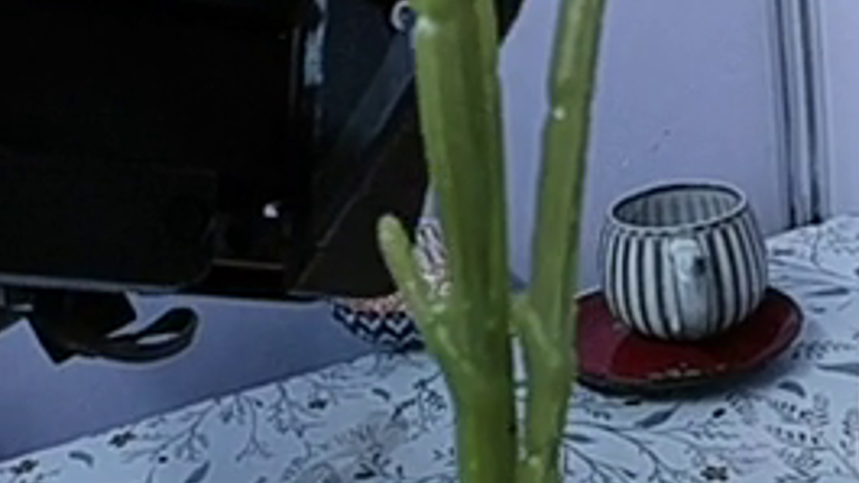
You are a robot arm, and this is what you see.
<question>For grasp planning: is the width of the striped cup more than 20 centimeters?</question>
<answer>No.</answer>
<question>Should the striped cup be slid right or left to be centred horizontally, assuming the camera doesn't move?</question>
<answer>Left.</answer>
